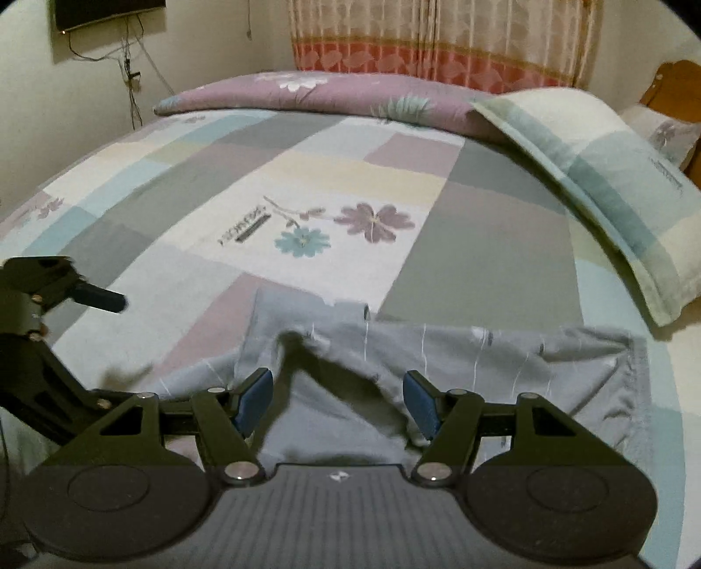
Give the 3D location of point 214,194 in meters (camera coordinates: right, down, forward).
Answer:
(-0.224, -0.184, 0.521)

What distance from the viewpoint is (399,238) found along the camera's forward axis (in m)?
0.428

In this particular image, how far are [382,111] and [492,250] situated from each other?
616mm

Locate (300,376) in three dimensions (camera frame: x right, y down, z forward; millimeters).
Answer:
(-28, 51, 212)

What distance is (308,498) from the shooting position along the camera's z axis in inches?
1.97

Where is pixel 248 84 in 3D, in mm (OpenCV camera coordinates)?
(-341, -784, 967)

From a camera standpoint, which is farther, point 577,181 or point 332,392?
point 577,181

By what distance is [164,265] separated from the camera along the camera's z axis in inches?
15.46

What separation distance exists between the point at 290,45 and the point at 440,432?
300.4 cm

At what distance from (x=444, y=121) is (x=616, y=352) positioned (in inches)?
28.61

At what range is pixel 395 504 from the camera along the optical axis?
0.049m

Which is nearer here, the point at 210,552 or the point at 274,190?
the point at 210,552

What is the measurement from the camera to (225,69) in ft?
6.184

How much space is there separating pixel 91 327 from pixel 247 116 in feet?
2.809

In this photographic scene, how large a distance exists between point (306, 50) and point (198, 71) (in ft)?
2.970

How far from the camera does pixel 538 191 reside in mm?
543

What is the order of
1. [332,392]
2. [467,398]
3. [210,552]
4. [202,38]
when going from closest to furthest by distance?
[210,552] < [467,398] < [332,392] < [202,38]

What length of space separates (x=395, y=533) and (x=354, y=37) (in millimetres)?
2699

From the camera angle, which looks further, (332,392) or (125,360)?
(125,360)

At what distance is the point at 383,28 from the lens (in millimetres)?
1737

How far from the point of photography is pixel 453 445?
0.209ft

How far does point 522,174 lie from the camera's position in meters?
0.597

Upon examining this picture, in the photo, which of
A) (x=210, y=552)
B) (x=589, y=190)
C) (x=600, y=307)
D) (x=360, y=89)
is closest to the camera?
(x=210, y=552)
